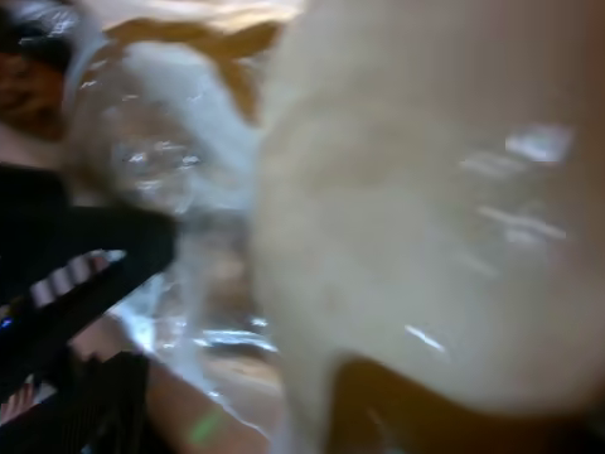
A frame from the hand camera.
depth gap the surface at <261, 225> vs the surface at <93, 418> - 2.6cm
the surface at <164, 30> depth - 10.4cm
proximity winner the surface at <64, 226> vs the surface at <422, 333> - The surface at <422, 333>
